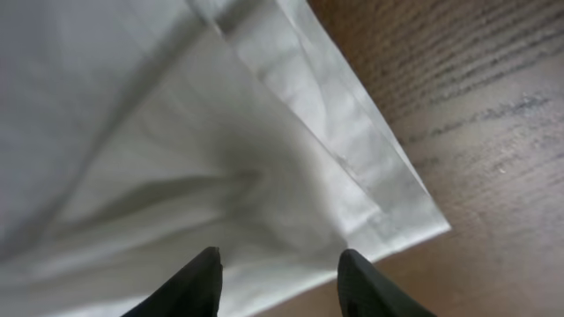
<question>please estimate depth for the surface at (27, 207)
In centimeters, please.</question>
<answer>In this image, the depth of the surface at (27, 207) is roughly 11.7 centimeters.</answer>
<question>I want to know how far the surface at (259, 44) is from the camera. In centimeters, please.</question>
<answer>The distance from the camera to the surface at (259, 44) is 8.4 centimeters.</answer>
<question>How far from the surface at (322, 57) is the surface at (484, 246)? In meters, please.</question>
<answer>The real-world distance between the surface at (484, 246) and the surface at (322, 57) is approximately 0.099 meters.</answer>
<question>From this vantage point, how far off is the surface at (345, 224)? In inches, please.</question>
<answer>The depth of the surface at (345, 224) is 4.4 inches.</answer>
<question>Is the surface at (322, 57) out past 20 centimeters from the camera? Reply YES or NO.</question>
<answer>NO</answer>
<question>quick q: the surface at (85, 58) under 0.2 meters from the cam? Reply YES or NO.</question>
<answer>YES</answer>
